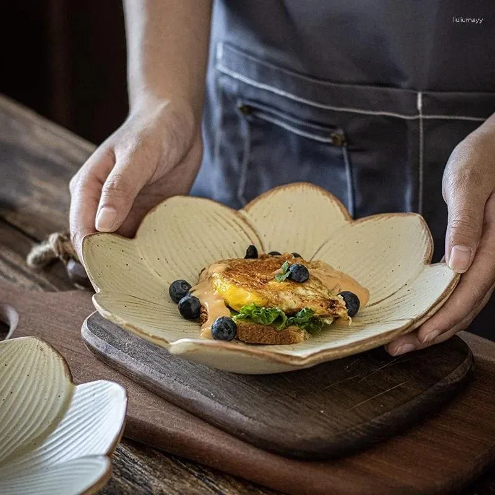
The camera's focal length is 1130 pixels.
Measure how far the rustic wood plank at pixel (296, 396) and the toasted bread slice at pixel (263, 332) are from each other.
1.9 in
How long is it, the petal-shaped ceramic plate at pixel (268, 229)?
10.1 in
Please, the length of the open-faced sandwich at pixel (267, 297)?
5.0 in
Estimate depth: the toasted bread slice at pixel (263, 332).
28.0 in
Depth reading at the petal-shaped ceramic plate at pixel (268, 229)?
33.1 in
